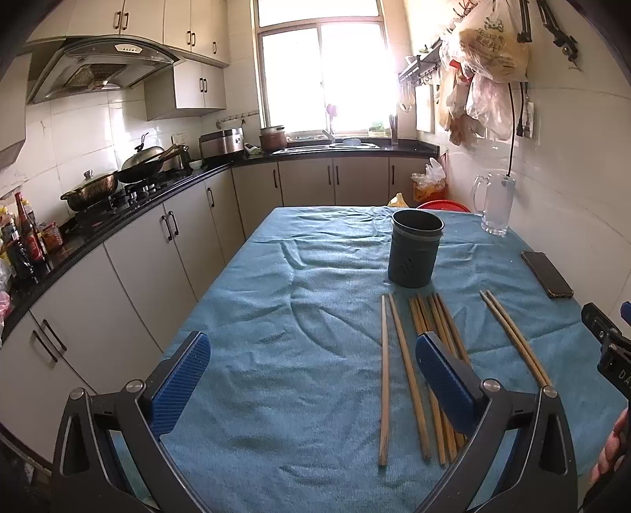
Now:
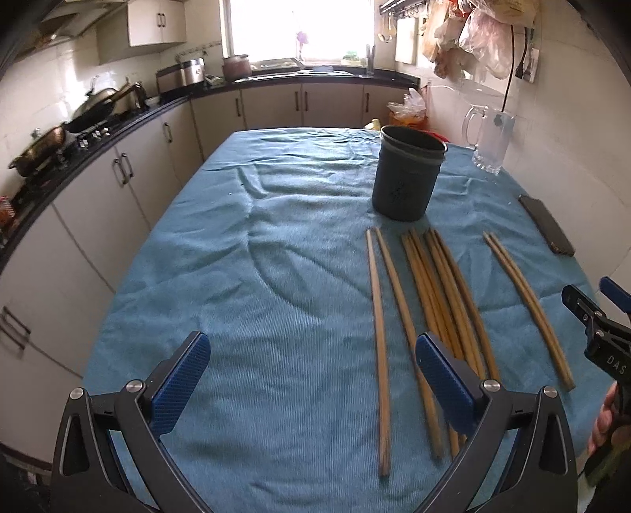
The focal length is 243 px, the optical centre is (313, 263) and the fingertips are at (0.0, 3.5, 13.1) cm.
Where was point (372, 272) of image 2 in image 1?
[383, 326]
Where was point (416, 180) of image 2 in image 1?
[419, 256]
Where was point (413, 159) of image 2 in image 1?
[416, 239]
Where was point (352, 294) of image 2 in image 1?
[367, 342]
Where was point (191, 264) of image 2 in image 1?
[246, 315]
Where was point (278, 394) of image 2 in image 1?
[308, 405]
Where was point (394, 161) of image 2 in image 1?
[402, 242]
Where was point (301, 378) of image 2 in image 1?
[325, 395]
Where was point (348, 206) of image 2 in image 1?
[368, 276]
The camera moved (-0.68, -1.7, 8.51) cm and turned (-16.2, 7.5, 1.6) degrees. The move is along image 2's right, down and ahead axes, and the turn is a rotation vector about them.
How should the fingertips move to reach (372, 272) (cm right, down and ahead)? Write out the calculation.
Match in image 1: (383, 326)
Lens distortion: too large to triangulate
Estimated depth: about 23.2 cm
Right of the camera = (x - centre x) * depth / focal length = (372 - 313) * 23.2 / 243 = 5.6 cm
Down from the camera = (y - centre y) * depth / focal length = (272 - 263) * 23.2 / 243 = 0.9 cm
From the fingertips = (right, down, depth) - fingertips = (5.6, 0.9, 23.2) - (0.0, 3.5, 13.1) = (5.6, -2.6, 10.1) cm
Between the fingers? no
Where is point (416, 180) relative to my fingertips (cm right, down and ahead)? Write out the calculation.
Match in image 1: (419, 256)
Lens distortion: too large to triangulate
Estimated depth: about 24.1 cm
Right of the camera: about 11.3 cm
Down from the camera: about -9.1 cm
From the fingertips = (right, down, depth) - fingertips = (11.3, -9.1, 24.1) - (0.0, 3.5, 13.1) = (11.3, -12.6, 11.0) cm
Between the fingers? no
